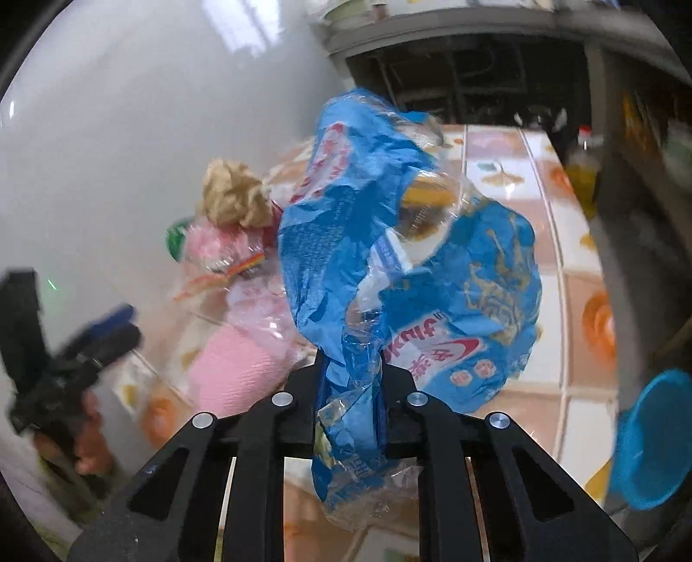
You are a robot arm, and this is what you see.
distance from camera to the spot at pixel (318, 213) (m) = 0.099
the spot at pixel (447, 322) depth (from camera) (m) = 0.112
viewer distance to the spot at pixel (428, 82) (m) = 1.070
